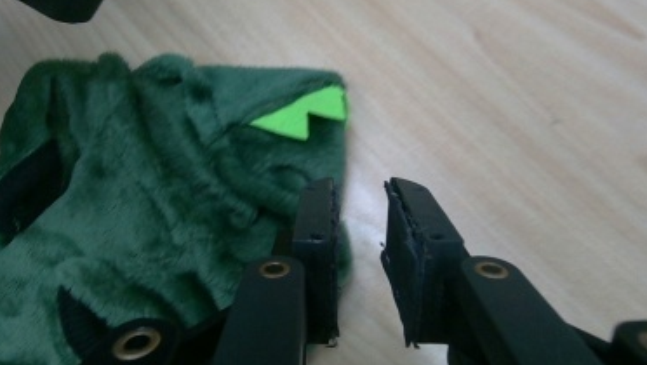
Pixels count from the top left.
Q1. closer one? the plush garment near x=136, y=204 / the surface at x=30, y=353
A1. The surface at x=30, y=353 is closer.

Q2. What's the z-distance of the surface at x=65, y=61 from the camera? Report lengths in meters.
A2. Its depth is about 0.17 m.

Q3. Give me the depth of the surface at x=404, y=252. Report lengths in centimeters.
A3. Depth: 9 cm.

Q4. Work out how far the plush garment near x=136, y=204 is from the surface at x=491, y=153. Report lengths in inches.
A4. Looks like 6 in.

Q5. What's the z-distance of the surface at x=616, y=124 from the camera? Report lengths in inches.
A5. 6 in from the camera.

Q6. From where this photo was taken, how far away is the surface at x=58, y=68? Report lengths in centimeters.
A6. About 17 cm from the camera.

